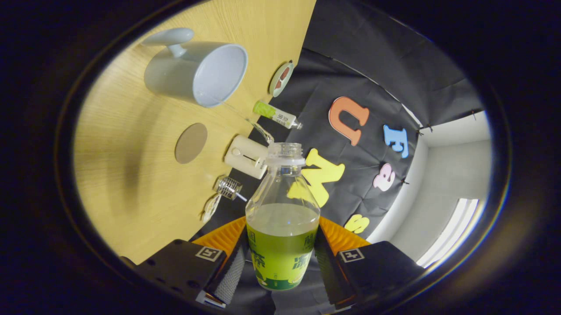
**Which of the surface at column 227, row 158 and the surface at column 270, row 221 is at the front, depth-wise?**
the surface at column 270, row 221

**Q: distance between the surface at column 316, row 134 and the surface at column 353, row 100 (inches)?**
15.4 in

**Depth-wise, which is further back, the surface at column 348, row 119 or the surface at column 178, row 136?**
the surface at column 348, row 119

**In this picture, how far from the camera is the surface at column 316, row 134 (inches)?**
31.4 in

